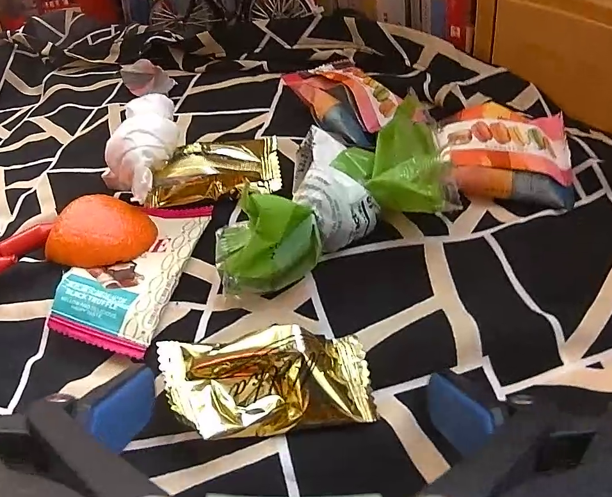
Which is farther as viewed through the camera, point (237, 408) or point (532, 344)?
point (532, 344)

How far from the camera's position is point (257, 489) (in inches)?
5.27

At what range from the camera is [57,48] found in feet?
1.265

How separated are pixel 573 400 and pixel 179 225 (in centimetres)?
18.5

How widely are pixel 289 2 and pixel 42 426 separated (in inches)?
13.59

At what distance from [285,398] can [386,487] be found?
0.138 feet

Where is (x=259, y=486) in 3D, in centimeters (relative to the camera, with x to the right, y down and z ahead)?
(-1.4, 7.4, 13.5)

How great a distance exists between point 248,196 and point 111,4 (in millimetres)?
386

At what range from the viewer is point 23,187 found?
268 millimetres

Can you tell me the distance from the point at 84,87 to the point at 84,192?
166 mm

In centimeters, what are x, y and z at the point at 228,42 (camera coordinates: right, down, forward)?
(-6.1, -16.4, 35.1)

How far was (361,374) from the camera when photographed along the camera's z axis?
0.149 meters

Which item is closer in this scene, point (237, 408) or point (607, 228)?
point (237, 408)

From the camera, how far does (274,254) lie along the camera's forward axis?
0.564 feet

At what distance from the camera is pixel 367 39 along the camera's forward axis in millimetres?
321

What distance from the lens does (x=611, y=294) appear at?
0.173 m

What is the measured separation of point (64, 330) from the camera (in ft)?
0.578

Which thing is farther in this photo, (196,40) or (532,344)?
(196,40)

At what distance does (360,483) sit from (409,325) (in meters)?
0.063

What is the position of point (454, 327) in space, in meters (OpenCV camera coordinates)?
(0.055, 0.029, 0.170)

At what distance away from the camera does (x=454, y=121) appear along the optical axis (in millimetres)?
236

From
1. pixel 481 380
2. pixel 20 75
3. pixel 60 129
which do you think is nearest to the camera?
pixel 481 380

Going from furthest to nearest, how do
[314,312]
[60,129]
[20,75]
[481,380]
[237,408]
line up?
[20,75]
[60,129]
[314,312]
[481,380]
[237,408]
